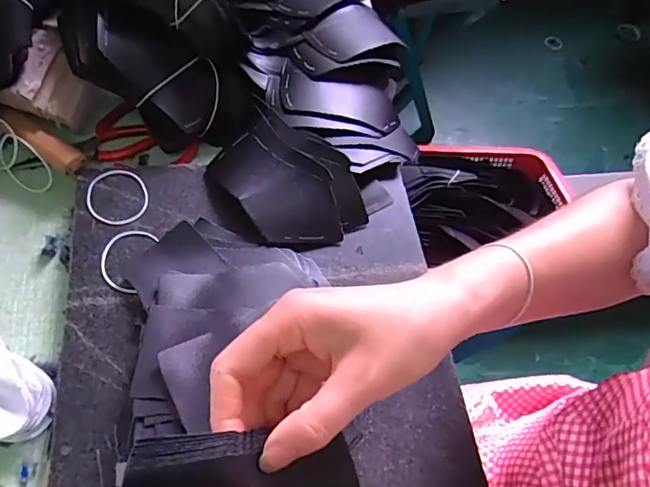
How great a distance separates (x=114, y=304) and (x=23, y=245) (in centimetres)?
12.0

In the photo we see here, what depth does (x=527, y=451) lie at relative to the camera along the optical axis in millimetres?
382

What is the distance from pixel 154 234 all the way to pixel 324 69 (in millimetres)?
234

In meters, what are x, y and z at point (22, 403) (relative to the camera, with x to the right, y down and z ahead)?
(-0.215, 0.114, 0.333)

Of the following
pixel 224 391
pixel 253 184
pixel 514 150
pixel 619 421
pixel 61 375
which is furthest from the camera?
pixel 514 150

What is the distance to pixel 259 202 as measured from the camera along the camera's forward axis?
1.381ft

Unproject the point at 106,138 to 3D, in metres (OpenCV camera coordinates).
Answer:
(-0.222, -0.107, 0.484)

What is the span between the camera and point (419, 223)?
2.338 ft

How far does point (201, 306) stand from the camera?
366 mm

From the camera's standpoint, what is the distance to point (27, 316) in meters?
0.391

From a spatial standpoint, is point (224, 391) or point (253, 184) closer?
point (224, 391)

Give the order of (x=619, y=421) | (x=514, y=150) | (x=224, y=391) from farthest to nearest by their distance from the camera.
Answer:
(x=514, y=150) > (x=619, y=421) > (x=224, y=391)

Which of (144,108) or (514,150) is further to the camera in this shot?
(514,150)

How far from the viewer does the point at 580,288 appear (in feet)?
1.047

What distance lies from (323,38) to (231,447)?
1.391 ft

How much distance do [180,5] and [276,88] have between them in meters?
0.115

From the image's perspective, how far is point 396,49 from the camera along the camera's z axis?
1.707 feet

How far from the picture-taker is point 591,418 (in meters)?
0.316

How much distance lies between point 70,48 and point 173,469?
0.397m

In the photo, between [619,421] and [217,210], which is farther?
[217,210]

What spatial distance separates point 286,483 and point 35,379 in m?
0.229

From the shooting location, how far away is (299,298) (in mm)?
235

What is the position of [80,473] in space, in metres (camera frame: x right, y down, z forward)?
(-0.165, 0.155, 0.320)
